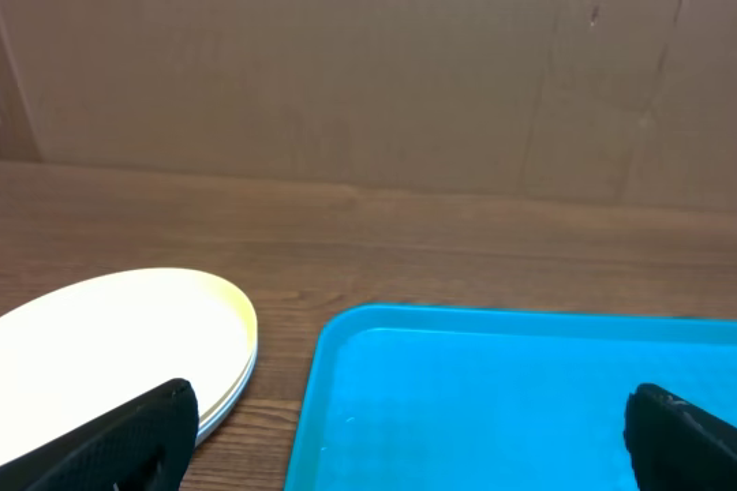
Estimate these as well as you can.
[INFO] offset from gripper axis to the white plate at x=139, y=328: 8.1 inches to the left and 5.1 inches down
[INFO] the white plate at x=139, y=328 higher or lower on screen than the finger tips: higher
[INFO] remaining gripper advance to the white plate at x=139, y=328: 7.9 inches
